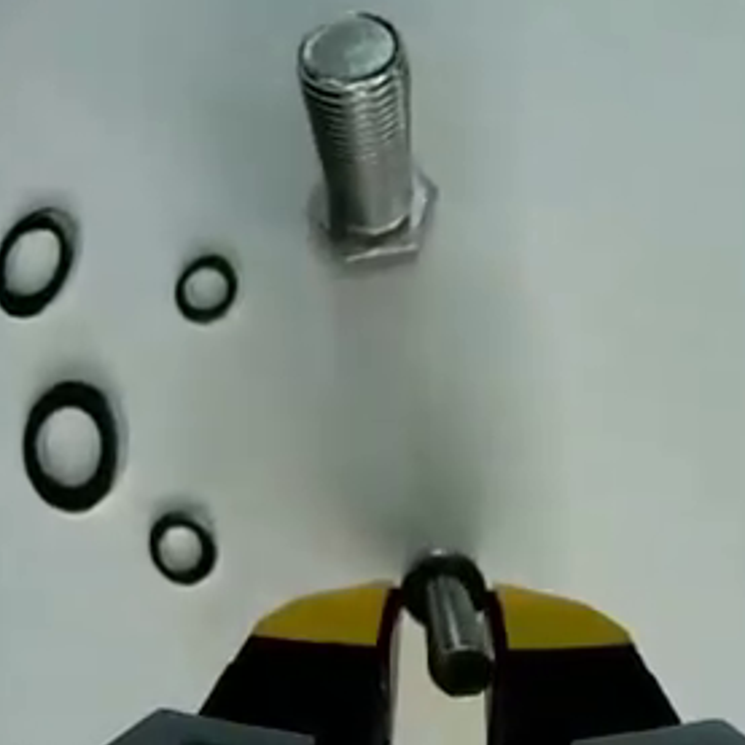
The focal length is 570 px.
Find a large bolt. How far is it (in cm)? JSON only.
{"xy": [359, 133], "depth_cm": 9.7}
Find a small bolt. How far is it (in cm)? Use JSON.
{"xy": [447, 630], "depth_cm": 9.3}
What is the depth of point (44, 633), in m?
0.12
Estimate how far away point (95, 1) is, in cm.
17.6
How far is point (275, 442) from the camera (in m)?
0.14
